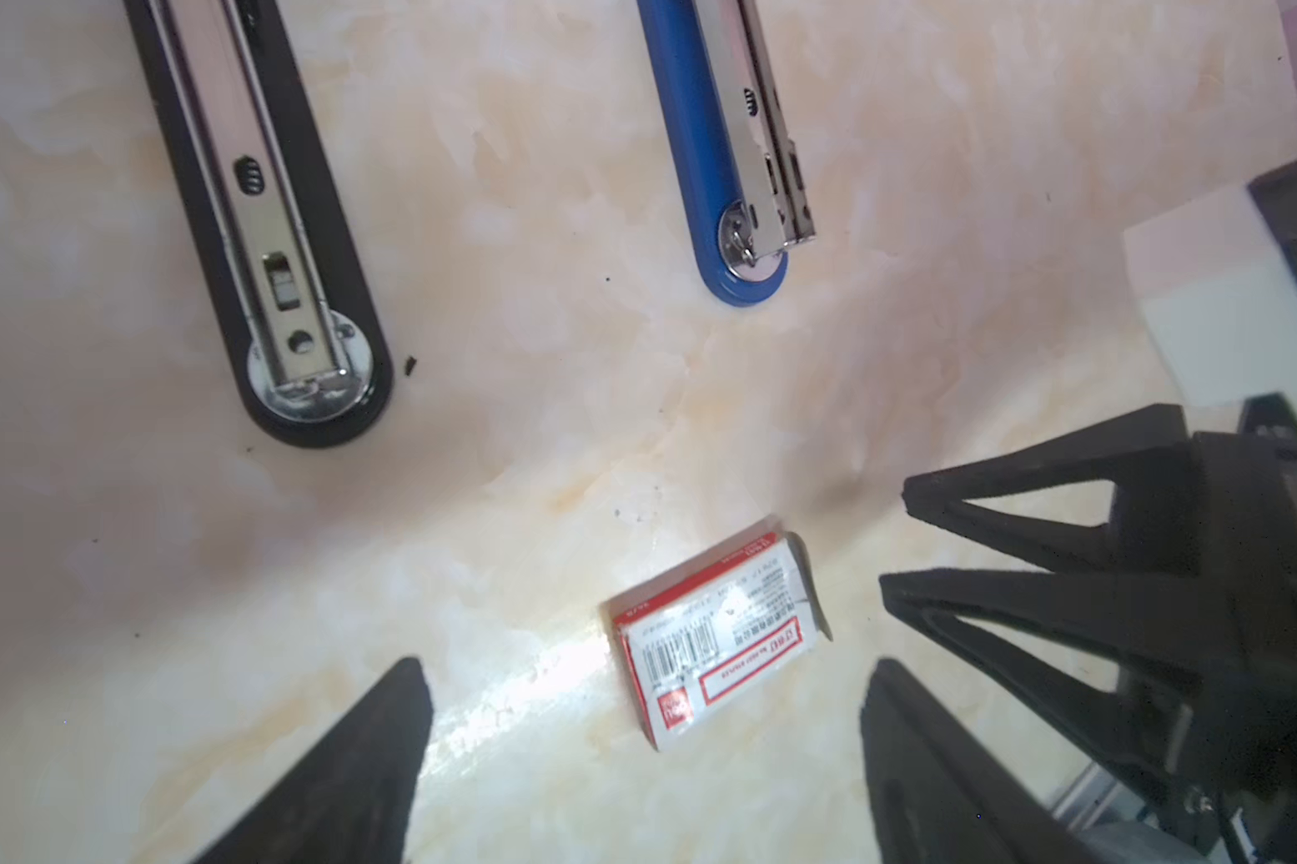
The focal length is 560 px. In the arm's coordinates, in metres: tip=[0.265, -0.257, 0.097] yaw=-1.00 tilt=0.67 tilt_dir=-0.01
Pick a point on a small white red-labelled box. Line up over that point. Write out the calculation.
Small white red-labelled box: pixel (722, 620)
Spot straight below the gripper: (523, 567)
Offset right in the image ≈ 0.068 m
Offset up in the image ≈ -0.022 m
Image right, in the arm's axes = (cos(yaw), sin(yaw)) = (cos(-1.00), sin(-1.00)) = (0.540, -0.841)
Image up, in the arm's axes = (-sin(yaw), cos(yaw)) = (0.841, 0.540)
Move = offset right × image right + offset up × image up = 0.068 × (0.540, -0.841) + (-0.022) × (0.841, 0.540) = (0.018, -0.069) m
Target = tip + move = (0.265, -0.257) + (0.018, -0.069) = (0.283, -0.326) m
Length of the move = √(0.018² + (-0.069)²) = 0.071 m
Lined up to begin with (within 0.02 m)? 0.071 ≥ 0.02, so no
